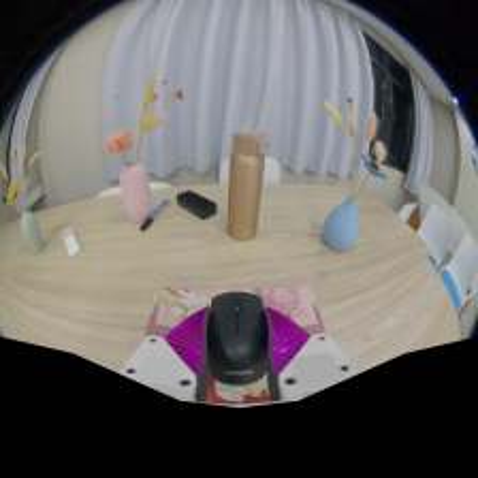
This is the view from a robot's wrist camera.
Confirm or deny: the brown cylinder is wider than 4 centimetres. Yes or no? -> Yes.
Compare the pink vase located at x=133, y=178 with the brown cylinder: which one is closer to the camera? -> brown cylinder
